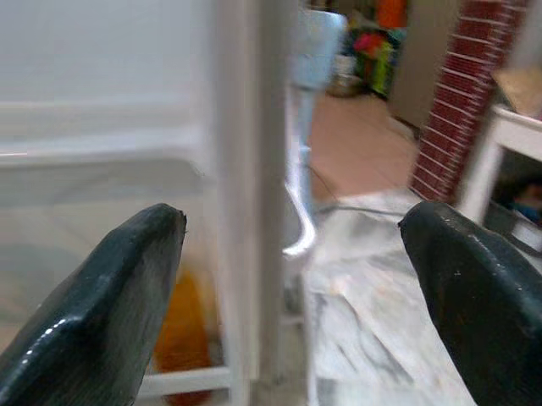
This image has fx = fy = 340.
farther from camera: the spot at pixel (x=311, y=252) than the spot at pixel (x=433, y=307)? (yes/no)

Yes.

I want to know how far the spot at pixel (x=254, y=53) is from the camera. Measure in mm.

177 mm.

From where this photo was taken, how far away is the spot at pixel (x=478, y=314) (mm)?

67 mm.

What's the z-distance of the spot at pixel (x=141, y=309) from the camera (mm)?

71 mm.

